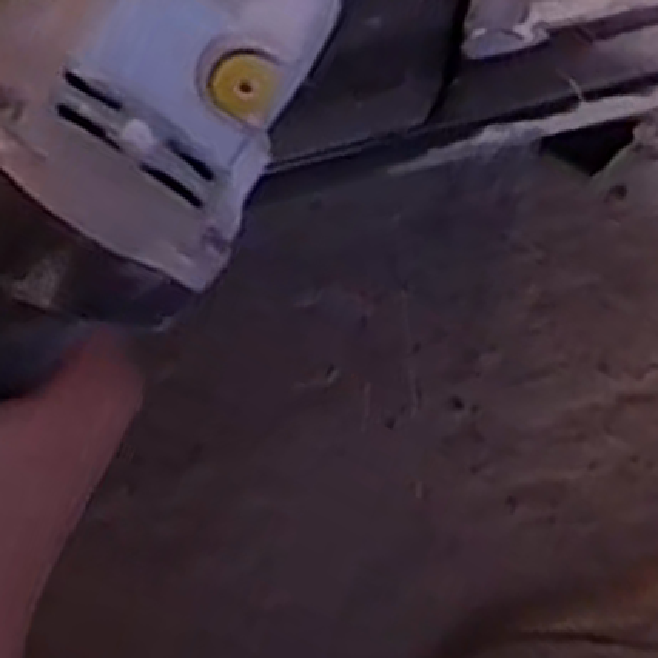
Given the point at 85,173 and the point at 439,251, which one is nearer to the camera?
the point at 85,173

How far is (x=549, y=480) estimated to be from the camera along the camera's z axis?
0.75 metres

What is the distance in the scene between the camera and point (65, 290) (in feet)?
0.89

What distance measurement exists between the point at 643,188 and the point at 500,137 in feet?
1.02

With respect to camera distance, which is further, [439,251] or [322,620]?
[439,251]

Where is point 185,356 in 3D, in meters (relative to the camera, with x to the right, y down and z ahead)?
(-0.092, 0.017, 0.819)

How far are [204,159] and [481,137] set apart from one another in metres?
0.30

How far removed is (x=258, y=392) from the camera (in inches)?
31.89

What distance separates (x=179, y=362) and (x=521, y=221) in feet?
0.81

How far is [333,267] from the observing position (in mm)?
831

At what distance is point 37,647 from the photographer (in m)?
0.75

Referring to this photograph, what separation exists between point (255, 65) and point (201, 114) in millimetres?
16

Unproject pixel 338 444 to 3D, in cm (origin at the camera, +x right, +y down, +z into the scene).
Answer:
(0.7, 7.3, 78.7)

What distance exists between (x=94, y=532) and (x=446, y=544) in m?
0.22

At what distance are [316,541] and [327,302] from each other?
0.16 metres

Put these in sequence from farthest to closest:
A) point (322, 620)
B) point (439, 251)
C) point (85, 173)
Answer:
point (439, 251)
point (322, 620)
point (85, 173)

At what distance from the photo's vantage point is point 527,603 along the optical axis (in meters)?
0.72

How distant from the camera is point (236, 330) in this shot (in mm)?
824

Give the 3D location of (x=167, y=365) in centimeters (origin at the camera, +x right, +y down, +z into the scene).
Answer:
(-10.4, 2.3, 82.1)

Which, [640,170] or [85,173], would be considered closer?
[85,173]

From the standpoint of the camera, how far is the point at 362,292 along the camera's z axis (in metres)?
0.82

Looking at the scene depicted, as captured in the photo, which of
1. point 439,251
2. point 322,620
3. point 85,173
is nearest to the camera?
point 85,173

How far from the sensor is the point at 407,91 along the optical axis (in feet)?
1.58
